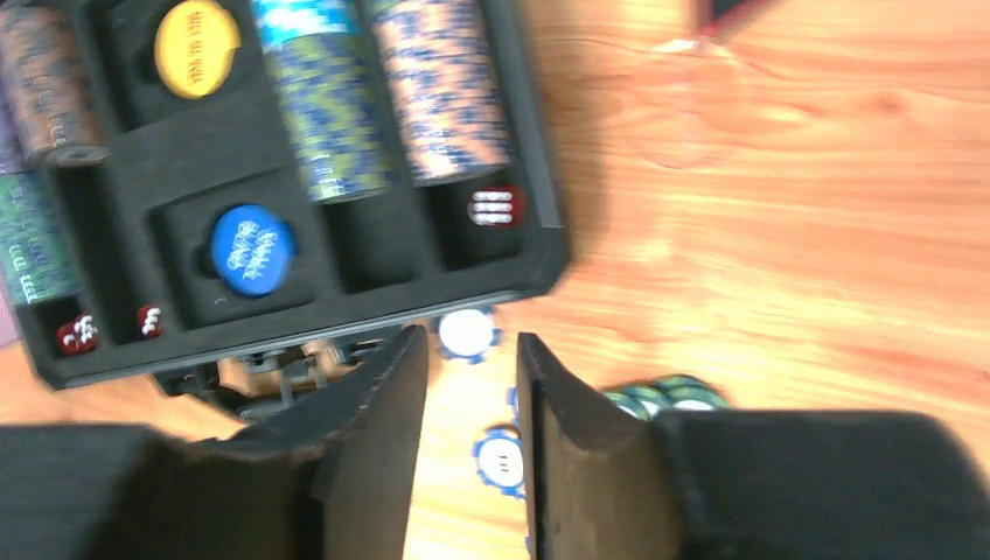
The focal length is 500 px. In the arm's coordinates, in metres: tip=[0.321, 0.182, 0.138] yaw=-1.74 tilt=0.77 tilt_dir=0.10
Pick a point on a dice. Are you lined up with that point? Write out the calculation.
Dice: at (496, 207)
Spot straight below the gripper: (517, 297)
Gap right in the image: about -0.011 m
Gap up in the image: about 0.038 m
Image right, in the arm's axes = (cos(yaw), sin(yaw)) = (cos(-1.74), sin(-1.74)) = (-0.168, -0.986)
Image up, in the arm's axes = (-sin(yaw), cos(yaw)) = (0.986, -0.168)
Move = gap right * image right + gap up * image up = -0.011 * (-0.168, -0.986) + 0.038 * (0.986, -0.168) = (0.039, 0.004) m
New position = tip + move = (0.321, 0.182) + (0.039, 0.004) = (0.360, 0.186) m
Distance to move = sqrt(0.039^2 + 0.004^2) = 0.039 m
Lined up (within 0.02 m)? 0.039 >= 0.02, so no
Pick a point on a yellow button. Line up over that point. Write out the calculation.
Yellow button: at (197, 40)
Spot straight below the gripper: (517, 297)
Gap right in the image: about -0.170 m
Gap up in the image: about 0.124 m
Image right, in the arm's axes = (cos(yaw), sin(yaw)) = (cos(-1.74), sin(-1.74)) = (-0.168, -0.986)
Image up, in the arm's axes = (-sin(yaw), cos(yaw)) = (0.986, -0.168)
Move = gap right * image right + gap up * image up = -0.170 * (-0.168, -0.986) + 0.124 * (0.986, -0.168) = (0.151, 0.147) m
New position = tip + move = (0.321, 0.182) + (0.151, 0.147) = (0.472, 0.329) m
Distance to move = sqrt(0.151^2 + 0.147^2) = 0.211 m
Already lined up (within 0.02 m)? 0.211 >= 0.02, so no
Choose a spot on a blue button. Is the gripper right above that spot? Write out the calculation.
Blue button: at (252, 250)
Spot straight below the gripper: (517, 297)
Gap right in the image: about -0.147 m
Gap up in the image: about 0.017 m
Image right, in the arm's axes = (cos(yaw), sin(yaw)) = (cos(-1.74), sin(-1.74)) = (-0.168, -0.986)
Image up, in the arm's axes = (-sin(yaw), cos(yaw)) = (0.986, -0.168)
Move = gap right * image right + gap up * image up = -0.147 * (-0.168, -0.986) + 0.017 * (0.986, -0.168) = (0.041, 0.142) m
New position = tip + move = (0.321, 0.182) + (0.041, 0.142) = (0.362, 0.324) m
Distance to move = sqrt(0.041^2 + 0.142^2) = 0.148 m
Lined up (within 0.02 m)? 0.148 >= 0.02, so no
